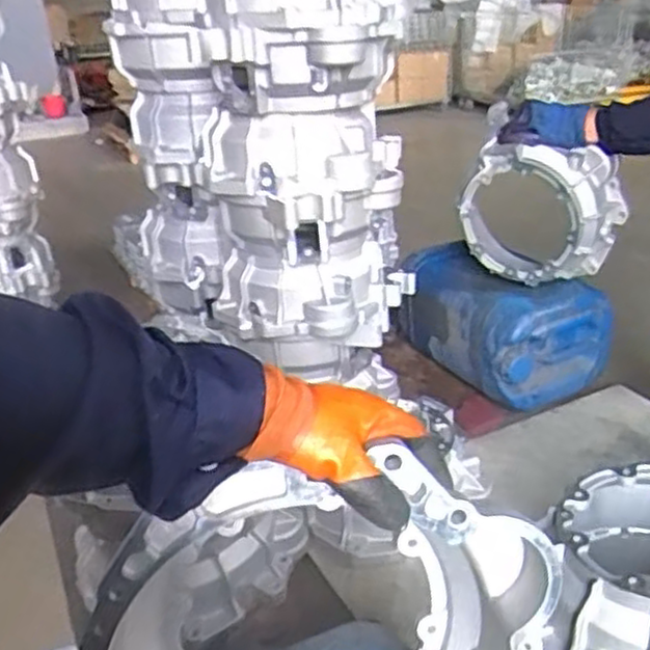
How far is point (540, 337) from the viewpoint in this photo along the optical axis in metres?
1.52

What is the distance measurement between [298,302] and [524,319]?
45.4 cm

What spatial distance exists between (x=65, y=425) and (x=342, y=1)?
3.241ft

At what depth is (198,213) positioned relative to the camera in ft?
5.62

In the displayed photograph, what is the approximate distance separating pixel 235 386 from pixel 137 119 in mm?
1324

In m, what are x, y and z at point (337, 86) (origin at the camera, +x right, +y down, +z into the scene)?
(0.023, -0.382, 1.269)

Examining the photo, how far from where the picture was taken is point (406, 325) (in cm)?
189.7

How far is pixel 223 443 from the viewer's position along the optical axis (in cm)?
47.1

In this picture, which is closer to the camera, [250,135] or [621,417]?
[250,135]

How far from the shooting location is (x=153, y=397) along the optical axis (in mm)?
432

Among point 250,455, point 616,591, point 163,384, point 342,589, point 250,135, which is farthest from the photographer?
point 250,135

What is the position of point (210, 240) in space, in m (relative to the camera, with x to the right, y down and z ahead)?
(-0.245, -0.180, 1.696)

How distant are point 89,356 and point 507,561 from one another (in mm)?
332

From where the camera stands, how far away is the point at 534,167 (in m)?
1.44

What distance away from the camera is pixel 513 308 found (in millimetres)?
1526

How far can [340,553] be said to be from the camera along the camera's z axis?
1.23 metres

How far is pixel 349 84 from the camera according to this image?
127.4cm

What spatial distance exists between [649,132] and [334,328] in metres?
0.64

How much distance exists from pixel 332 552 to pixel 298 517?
0.08 meters

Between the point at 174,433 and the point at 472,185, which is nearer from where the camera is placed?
the point at 174,433

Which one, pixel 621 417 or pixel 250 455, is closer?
pixel 250 455

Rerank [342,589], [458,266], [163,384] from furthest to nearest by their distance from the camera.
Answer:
[458,266], [342,589], [163,384]

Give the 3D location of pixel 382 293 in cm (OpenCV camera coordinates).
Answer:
(11.1, -6.0, 147.9)
